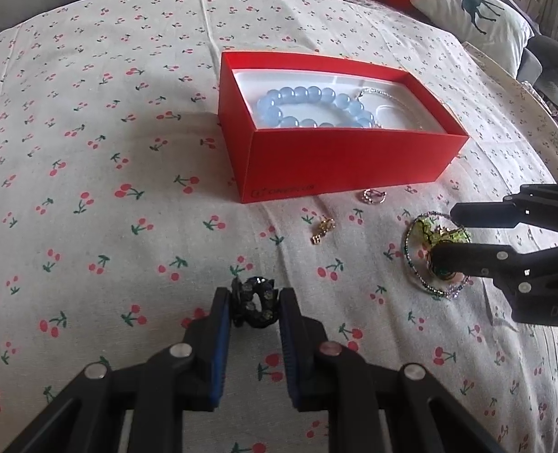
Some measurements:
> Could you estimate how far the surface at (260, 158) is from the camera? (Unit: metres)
0.140 m.
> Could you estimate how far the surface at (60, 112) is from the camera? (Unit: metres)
0.176 m.
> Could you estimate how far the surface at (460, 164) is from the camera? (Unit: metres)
0.245 m.
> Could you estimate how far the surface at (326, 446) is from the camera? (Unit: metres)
0.098 m.
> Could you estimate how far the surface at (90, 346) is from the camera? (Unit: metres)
0.102 m.
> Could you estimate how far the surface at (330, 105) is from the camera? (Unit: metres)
0.185 m.
